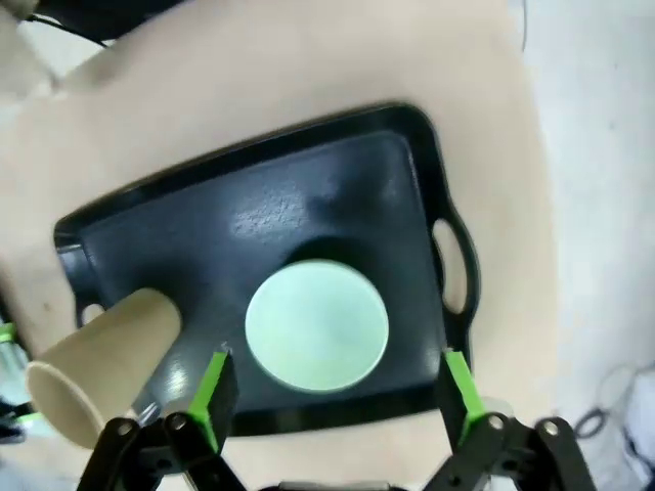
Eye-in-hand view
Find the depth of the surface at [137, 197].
Approx. 308 mm

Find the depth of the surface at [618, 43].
Approx. 925 mm

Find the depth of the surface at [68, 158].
Approx. 312 mm

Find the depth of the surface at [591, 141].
Approx. 1072 mm

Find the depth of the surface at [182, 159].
Approx. 306 mm

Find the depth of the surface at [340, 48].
Approx. 269 mm

